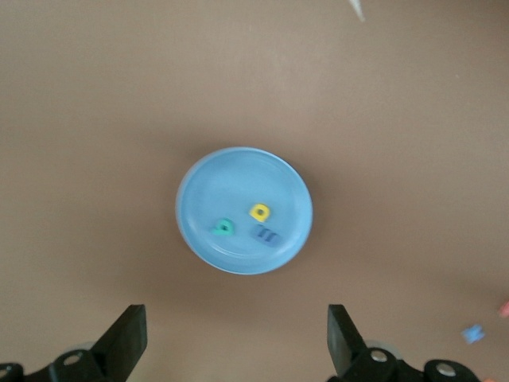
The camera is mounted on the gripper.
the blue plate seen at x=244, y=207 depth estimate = 47.1 centimeters
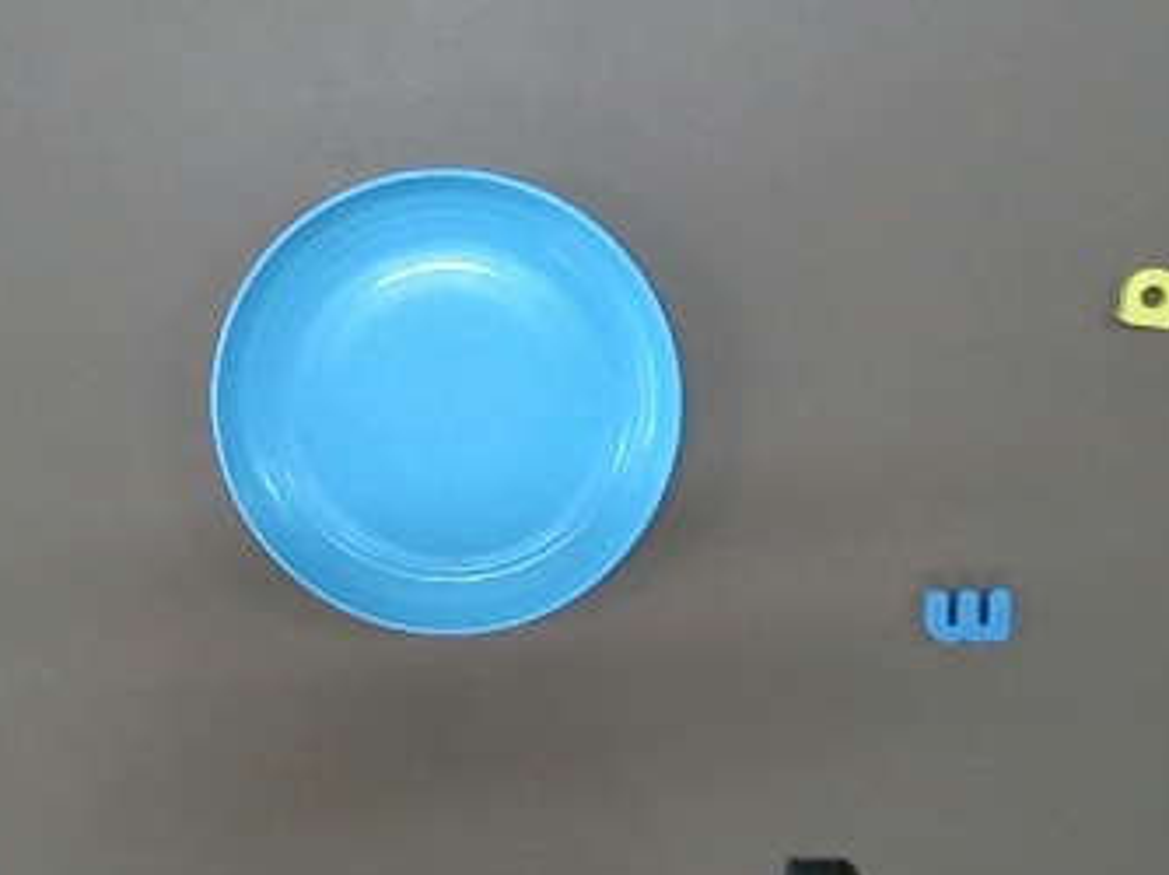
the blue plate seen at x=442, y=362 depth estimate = 58.7 centimeters
